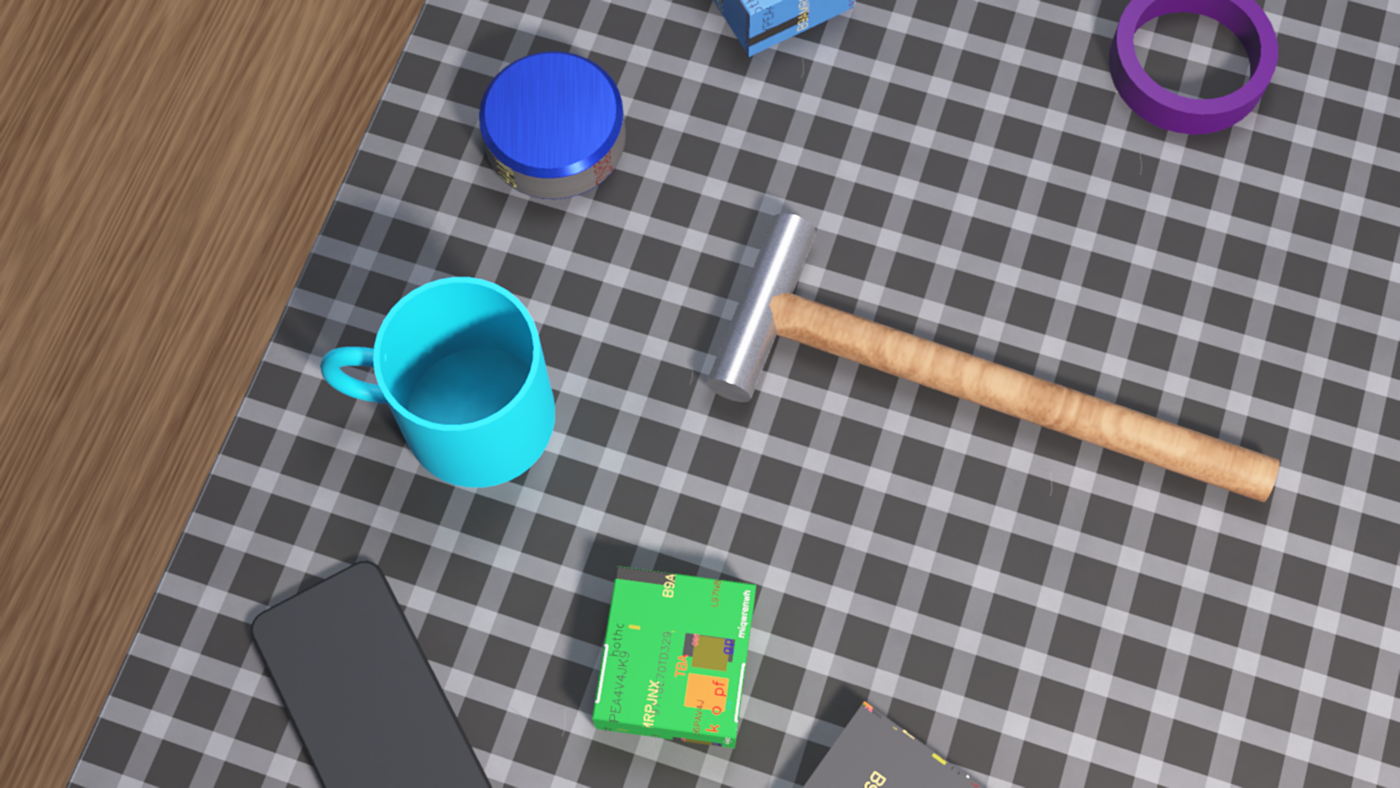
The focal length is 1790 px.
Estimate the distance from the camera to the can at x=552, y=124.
1.044 meters
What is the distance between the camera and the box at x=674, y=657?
0.934 meters
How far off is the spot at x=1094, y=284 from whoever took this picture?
1.042 meters
